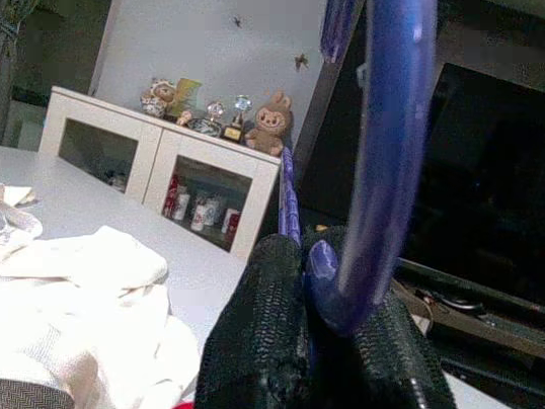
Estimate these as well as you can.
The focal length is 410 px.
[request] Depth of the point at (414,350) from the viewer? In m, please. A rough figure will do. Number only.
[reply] 0.06
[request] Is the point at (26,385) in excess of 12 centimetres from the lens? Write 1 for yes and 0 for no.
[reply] 1
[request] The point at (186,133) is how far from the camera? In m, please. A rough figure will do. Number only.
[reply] 1.25
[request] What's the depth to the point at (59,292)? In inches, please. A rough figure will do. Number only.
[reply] 15
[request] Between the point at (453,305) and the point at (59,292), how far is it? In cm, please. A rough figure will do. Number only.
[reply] 123
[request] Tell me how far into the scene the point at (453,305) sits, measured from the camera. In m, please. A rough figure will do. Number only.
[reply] 1.29
